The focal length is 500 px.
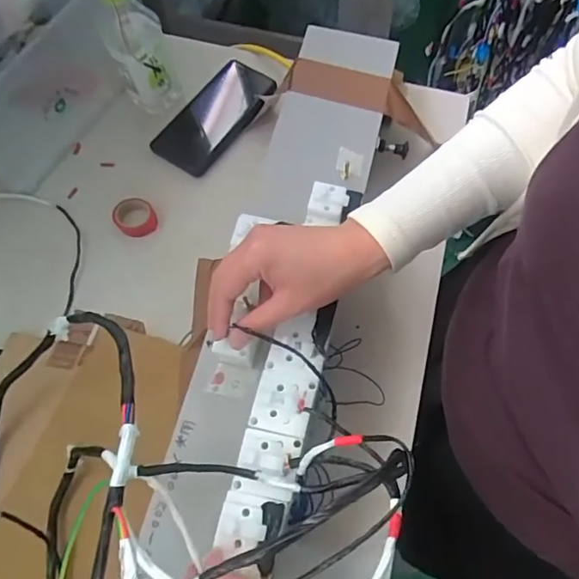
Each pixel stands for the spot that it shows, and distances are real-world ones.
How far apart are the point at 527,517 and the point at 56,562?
38.5 centimetres

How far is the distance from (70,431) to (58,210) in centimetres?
25.2

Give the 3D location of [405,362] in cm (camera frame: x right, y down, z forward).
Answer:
(12.2, 7.7, 51.8)

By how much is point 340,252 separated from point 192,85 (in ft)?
1.328

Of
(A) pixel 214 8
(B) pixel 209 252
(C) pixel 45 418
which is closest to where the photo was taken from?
(C) pixel 45 418

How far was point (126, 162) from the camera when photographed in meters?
0.620

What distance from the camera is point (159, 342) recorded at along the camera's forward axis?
518 mm

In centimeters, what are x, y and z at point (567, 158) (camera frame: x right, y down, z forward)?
(14.5, -6.9, 24.7)

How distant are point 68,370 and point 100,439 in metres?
0.076

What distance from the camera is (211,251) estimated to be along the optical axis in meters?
0.574

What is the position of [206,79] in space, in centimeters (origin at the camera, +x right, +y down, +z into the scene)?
(-10.6, -27.5, 66.0)

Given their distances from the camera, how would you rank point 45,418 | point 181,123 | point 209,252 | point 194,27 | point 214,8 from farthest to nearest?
point 214,8 > point 194,27 > point 181,123 > point 209,252 > point 45,418

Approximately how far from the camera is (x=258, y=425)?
1.287 ft

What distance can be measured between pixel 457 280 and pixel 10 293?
49.3 cm

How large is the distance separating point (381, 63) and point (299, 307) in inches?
14.80

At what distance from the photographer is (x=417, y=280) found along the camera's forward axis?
519 millimetres

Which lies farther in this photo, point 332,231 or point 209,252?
point 209,252

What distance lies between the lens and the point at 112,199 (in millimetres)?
602

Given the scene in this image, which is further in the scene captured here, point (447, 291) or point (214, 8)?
point (214, 8)

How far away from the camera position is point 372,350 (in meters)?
0.526

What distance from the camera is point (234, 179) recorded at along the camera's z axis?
1.939 feet

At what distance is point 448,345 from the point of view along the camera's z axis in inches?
17.94

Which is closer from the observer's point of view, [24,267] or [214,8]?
[24,267]
